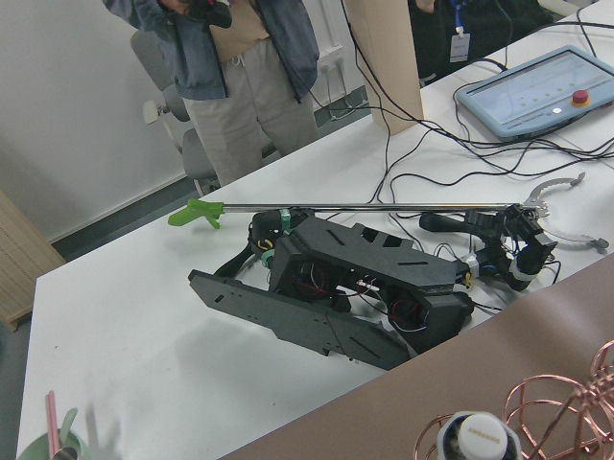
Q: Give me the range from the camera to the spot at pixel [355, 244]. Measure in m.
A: 0.648 m
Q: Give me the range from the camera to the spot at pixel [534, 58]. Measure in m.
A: 1.022 m
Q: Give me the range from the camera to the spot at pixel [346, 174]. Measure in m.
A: 0.988 m
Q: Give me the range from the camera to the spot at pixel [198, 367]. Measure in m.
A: 0.757 m
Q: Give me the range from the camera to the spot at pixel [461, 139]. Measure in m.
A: 0.952 m
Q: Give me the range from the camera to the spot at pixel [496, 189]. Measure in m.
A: 0.846 m
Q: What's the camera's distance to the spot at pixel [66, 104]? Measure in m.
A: 1.739 m
